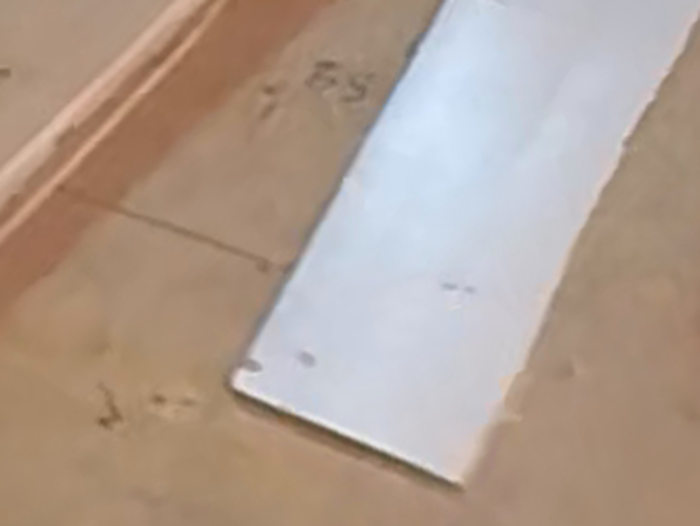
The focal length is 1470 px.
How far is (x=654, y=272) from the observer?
0.660 metres

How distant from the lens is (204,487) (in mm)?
602

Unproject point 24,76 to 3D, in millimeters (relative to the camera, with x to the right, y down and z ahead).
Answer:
(-136, -79, 630)

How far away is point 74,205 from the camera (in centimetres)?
67.4

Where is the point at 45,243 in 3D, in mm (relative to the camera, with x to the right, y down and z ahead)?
(-133, -10, 666)

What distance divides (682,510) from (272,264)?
20.7 centimetres

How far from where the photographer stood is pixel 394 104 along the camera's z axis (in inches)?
27.87

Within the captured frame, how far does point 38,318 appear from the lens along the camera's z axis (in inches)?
25.19

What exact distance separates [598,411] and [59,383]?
222 mm

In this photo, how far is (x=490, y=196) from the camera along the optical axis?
678 millimetres

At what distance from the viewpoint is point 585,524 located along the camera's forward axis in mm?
592

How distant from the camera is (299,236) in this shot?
0.670 m

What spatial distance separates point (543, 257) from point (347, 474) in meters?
0.134

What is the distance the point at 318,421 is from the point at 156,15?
194 millimetres

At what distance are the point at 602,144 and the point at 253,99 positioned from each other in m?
0.170

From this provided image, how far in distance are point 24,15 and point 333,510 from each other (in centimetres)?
25.1

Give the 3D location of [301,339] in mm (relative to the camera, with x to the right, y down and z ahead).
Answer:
(-20, 32, 631)

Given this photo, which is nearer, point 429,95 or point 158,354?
point 158,354

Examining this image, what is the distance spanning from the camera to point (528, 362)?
2.055ft

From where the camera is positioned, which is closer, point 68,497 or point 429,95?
point 68,497
